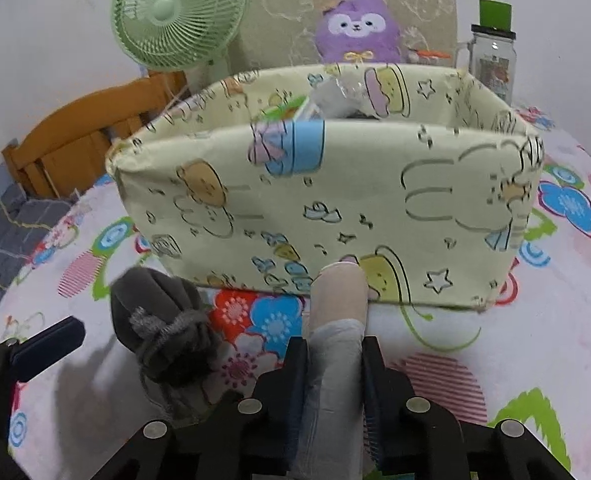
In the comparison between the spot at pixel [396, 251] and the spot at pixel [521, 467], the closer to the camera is the spot at pixel [521, 467].
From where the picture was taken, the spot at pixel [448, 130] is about 8.8 centimeters away.
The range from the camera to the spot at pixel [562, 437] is 7.7 centimeters.
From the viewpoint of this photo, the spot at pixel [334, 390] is 10.0 centimeters away.
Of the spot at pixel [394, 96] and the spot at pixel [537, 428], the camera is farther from the spot at pixel [394, 96].
